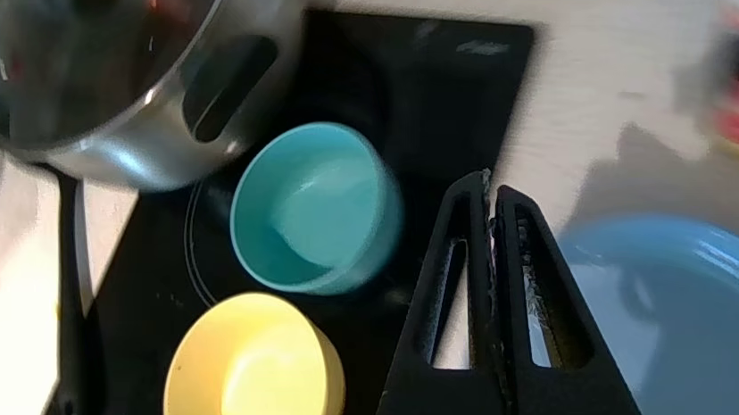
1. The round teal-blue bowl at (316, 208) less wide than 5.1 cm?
no
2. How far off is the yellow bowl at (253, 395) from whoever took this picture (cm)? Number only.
39.5
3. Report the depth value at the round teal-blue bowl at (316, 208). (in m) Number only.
0.417
